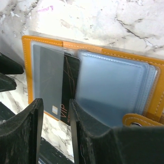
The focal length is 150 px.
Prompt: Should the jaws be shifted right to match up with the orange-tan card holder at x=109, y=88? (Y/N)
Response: Y

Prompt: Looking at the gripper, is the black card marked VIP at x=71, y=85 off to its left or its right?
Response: right

